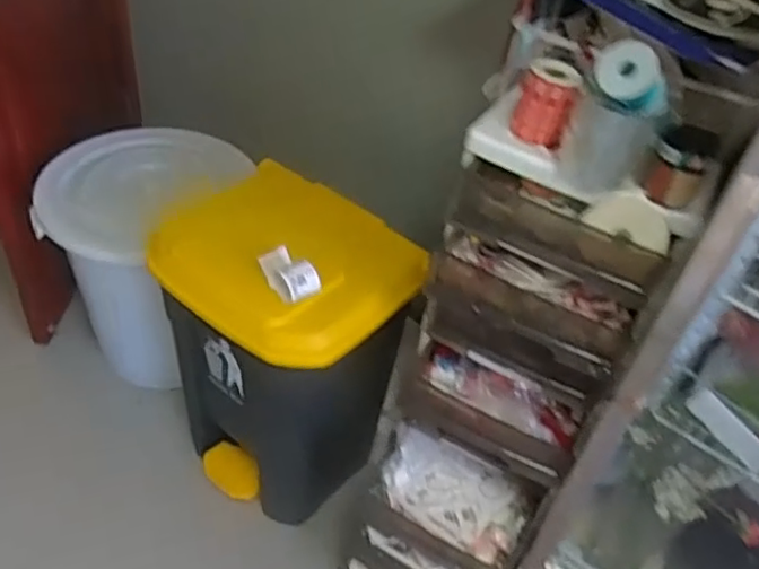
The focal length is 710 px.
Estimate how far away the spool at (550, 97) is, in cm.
95.3
